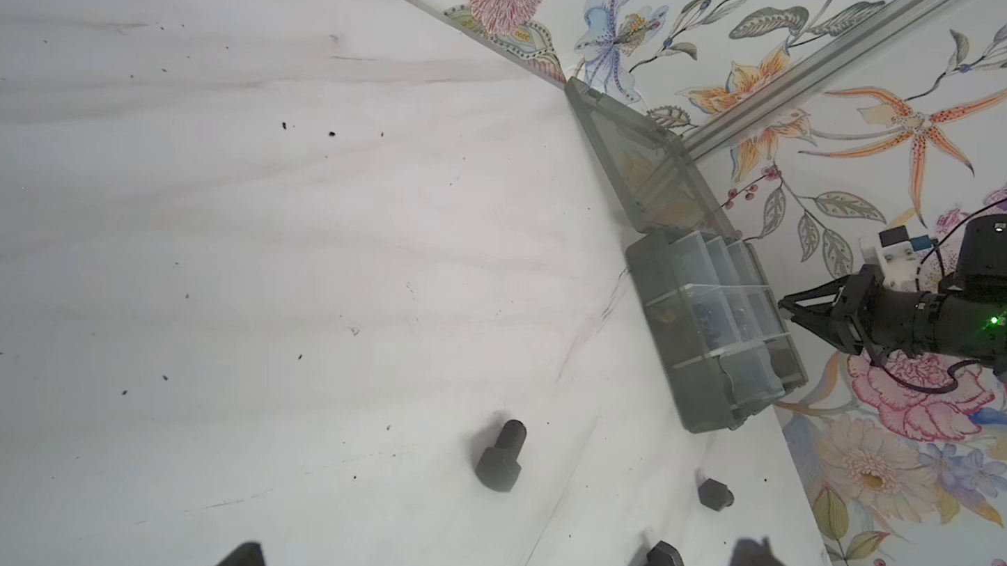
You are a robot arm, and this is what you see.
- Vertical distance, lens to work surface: 228 millimeters
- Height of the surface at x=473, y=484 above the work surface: 0 millimeters
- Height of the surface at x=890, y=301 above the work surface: 176 millimeters
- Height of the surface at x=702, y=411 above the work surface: 23 millimeters
